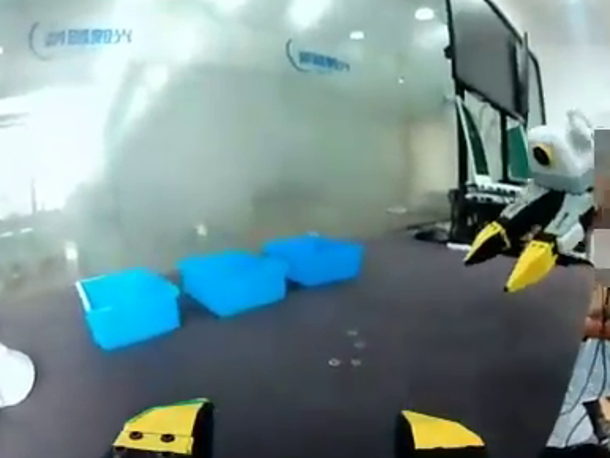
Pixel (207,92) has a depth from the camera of 69.7 cm.
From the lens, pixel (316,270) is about 56.0 cm away.
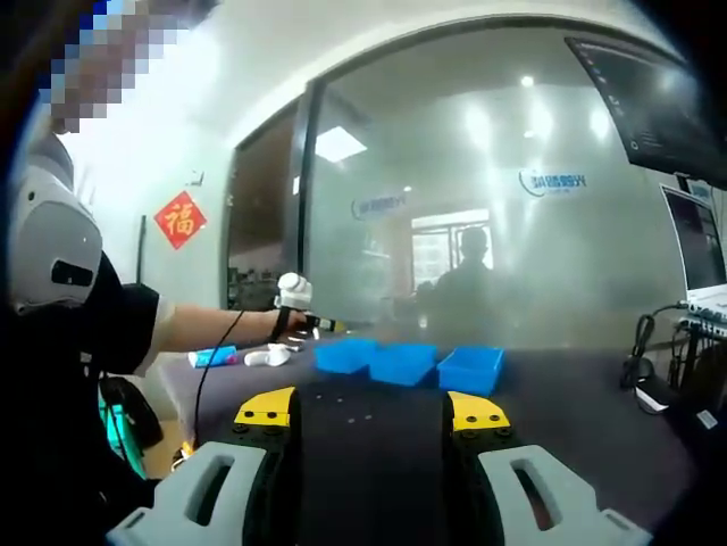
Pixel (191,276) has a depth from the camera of 135.7 cm.
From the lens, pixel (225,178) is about 154.9 cm away.
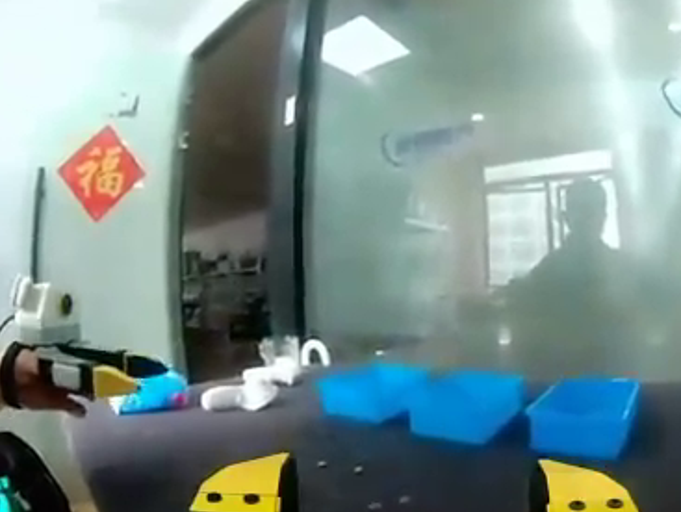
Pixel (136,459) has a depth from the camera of 38.3 cm.
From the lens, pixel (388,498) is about 30.6 cm away.
